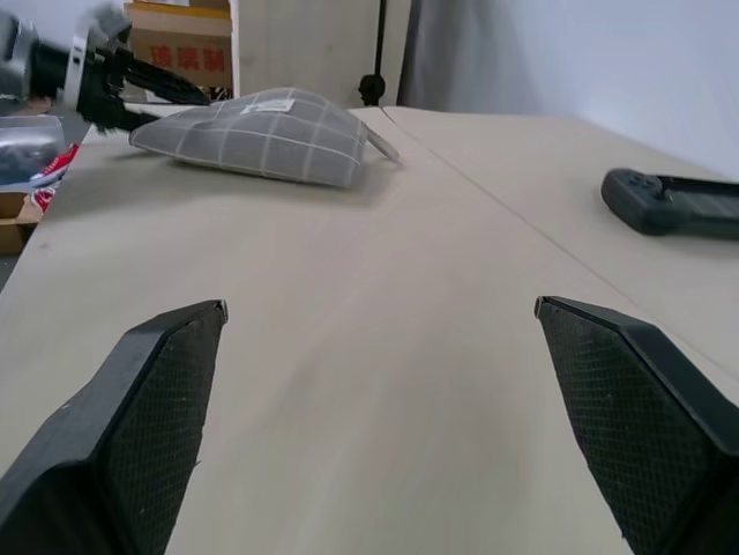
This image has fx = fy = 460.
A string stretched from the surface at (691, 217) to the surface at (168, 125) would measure 47.5 cm.
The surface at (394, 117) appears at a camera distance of 68.1 cm.
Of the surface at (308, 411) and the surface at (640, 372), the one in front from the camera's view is the surface at (640, 372).
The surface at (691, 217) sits 40.7 cm from the camera.
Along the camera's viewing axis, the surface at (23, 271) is 27.5 cm out.
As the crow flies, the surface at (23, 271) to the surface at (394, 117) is 53.3 cm.
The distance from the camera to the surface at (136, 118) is 40.7 cm.
